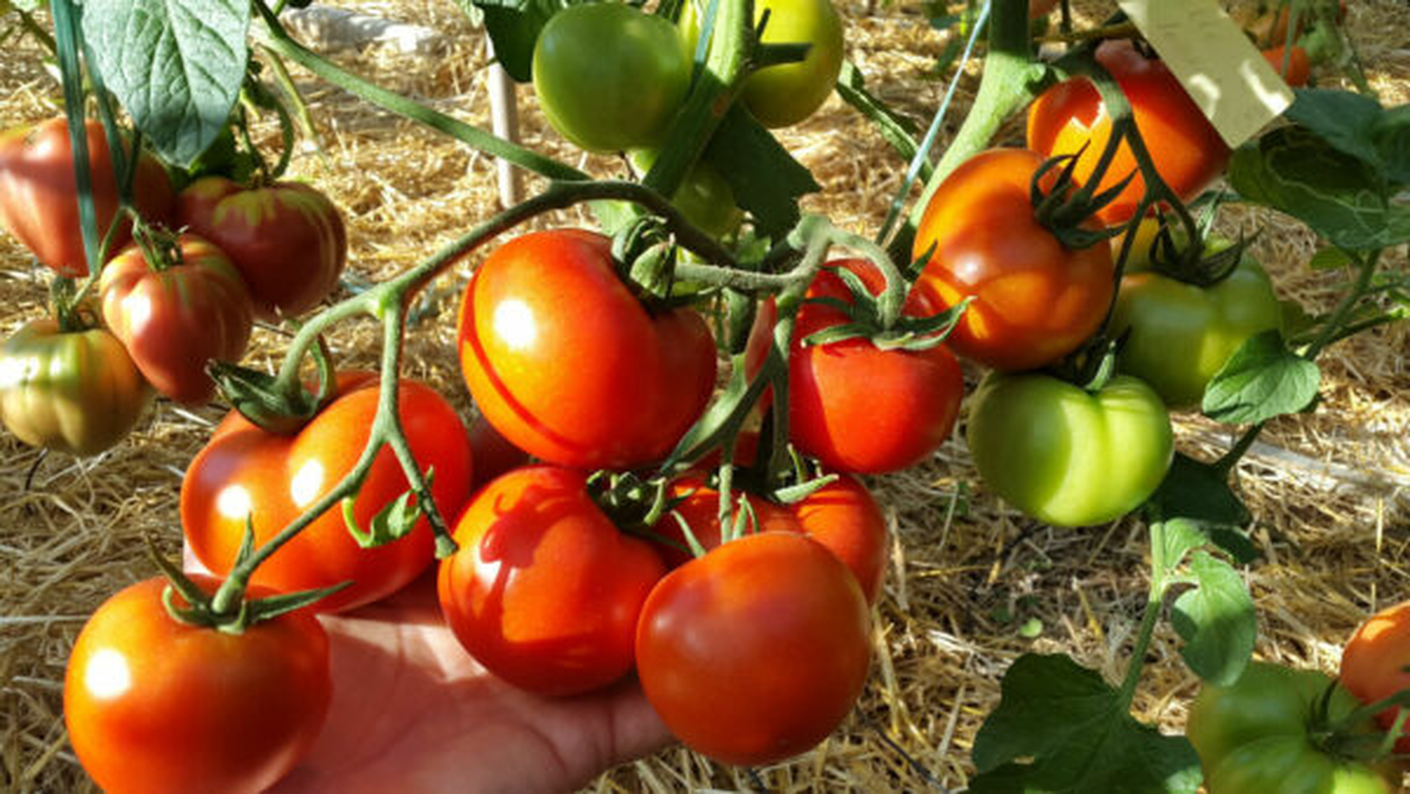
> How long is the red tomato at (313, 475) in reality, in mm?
My estimate is 92 mm.
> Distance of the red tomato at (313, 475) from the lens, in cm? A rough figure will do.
Depth: 47 cm.
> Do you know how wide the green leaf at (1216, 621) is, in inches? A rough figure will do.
1 in wide.
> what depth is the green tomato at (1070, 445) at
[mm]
476 mm from the camera.
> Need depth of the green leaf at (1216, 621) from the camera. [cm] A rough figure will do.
47 cm.
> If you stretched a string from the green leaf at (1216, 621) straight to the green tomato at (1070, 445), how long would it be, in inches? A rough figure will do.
Estimated: 3 in.
